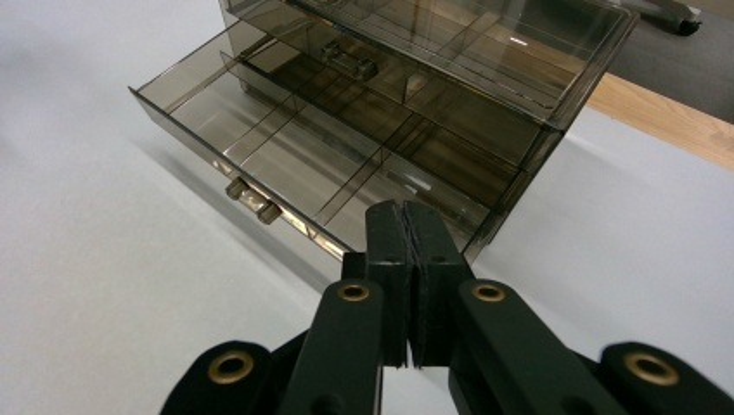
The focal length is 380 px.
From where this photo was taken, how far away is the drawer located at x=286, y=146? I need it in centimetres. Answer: ~28.9cm
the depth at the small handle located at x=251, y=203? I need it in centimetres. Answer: ~20.6cm
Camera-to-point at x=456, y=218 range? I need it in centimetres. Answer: ~24.8cm
